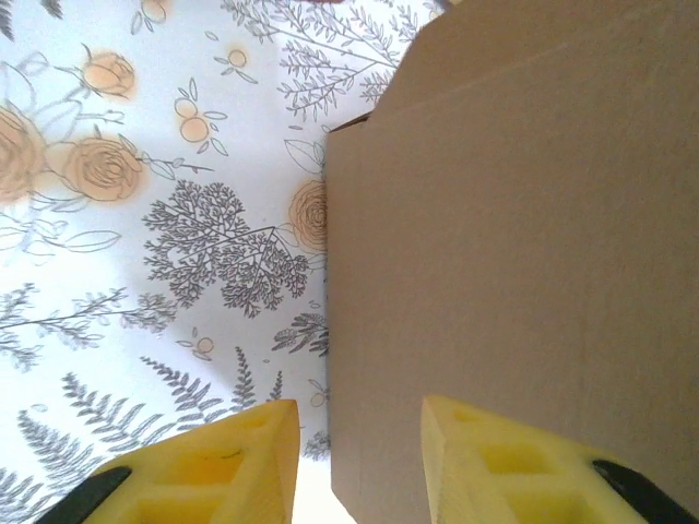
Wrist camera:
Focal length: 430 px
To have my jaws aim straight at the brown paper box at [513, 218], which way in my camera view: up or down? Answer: up
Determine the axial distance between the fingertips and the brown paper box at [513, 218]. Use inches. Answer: 1.3
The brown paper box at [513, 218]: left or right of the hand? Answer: right
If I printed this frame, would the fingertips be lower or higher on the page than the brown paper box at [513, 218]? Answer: lower
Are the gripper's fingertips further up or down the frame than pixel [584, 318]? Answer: down
